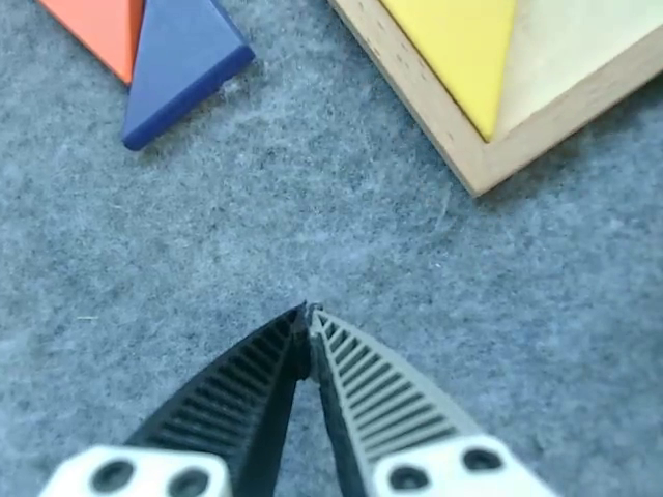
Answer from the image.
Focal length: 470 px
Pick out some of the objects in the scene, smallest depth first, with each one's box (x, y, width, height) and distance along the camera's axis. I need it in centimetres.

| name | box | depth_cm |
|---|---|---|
| wooden puzzle tray | [330, 0, 333, 196] | 11.8 |
| yellow triangle block | [381, 0, 135, 140] | 12.1 |
| blue triangle block | [122, 0, 133, 150] | 13.4 |
| orange block | [38, 0, 105, 84] | 13.8 |

